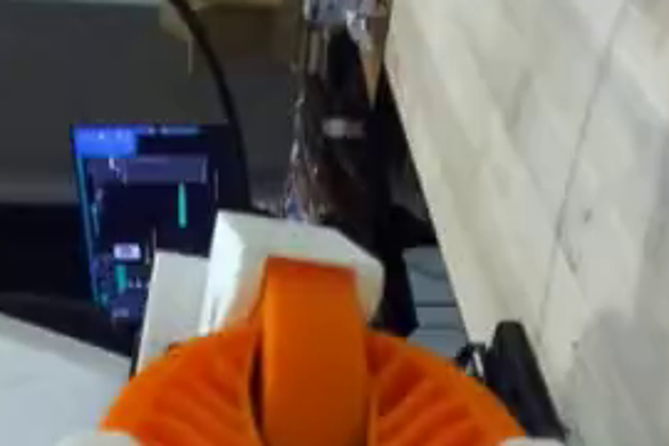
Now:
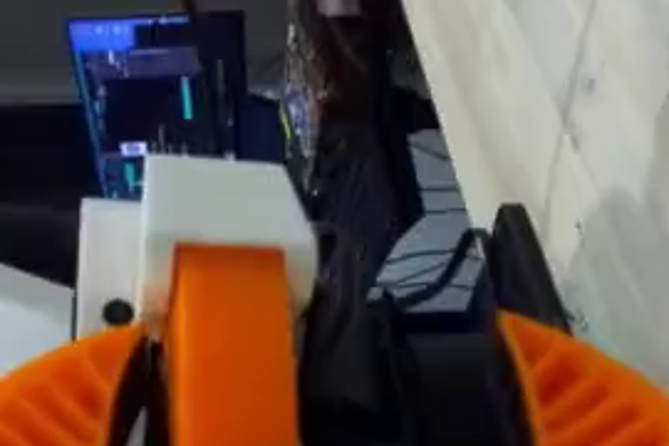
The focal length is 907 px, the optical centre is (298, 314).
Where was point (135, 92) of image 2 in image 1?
[132, 198]
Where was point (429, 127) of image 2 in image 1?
[427, 244]
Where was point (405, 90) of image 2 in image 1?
[402, 208]
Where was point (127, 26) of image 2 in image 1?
[129, 134]
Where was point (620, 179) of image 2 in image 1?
[614, 300]
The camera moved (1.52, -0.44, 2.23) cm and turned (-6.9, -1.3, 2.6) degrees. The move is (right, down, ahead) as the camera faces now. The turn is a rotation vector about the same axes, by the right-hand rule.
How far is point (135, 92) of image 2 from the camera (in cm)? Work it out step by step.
Match in image 1: (132, 198)
Lens distortion: small
With the camera's turn undone = (132, 198) rotated by (6.9, 1.3, -2.6) degrees = (142, 93)
Shift in x = 142 − 135 = 7 px, too small to triangulate
Depth by eye ≈ 194.0 cm
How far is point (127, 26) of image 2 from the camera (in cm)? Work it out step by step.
Match in image 1: (129, 134)
Lens distortion: small
With the camera's turn undone = (129, 134) rotated by (6.9, 1.3, -2.6) degrees = (135, 26)
Shift in x = 135 − 127 = 8 px, too small to triangulate
Depth by eye ≈ 183.5 cm
